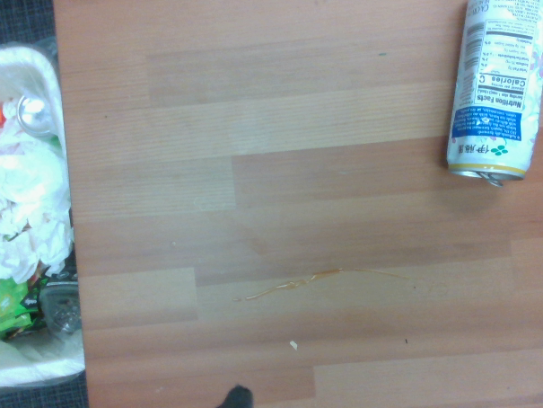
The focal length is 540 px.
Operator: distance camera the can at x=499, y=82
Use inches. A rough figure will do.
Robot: 15
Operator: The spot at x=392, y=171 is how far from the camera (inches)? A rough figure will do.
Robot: 17
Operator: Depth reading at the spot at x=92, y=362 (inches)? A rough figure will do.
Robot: 17
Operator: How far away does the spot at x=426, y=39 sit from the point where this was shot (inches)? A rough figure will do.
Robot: 17
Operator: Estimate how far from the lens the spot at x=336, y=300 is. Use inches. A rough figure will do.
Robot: 17
